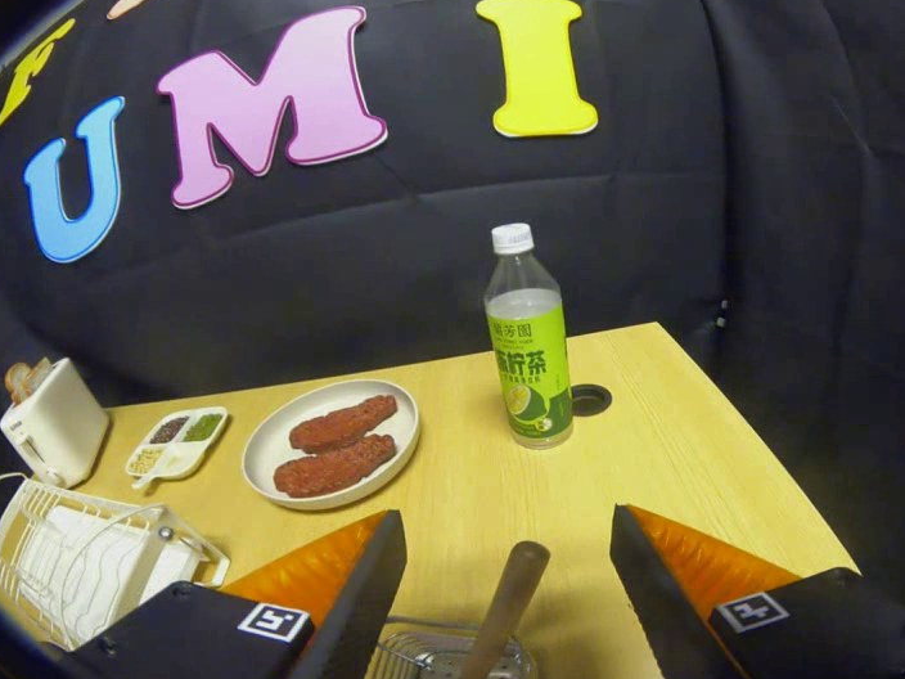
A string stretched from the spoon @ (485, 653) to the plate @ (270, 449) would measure 14.8 inches.
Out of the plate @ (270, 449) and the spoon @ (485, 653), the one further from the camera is the plate.
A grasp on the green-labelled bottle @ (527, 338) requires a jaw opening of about 2.3 inches.
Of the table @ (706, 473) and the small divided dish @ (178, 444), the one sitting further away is the small divided dish.
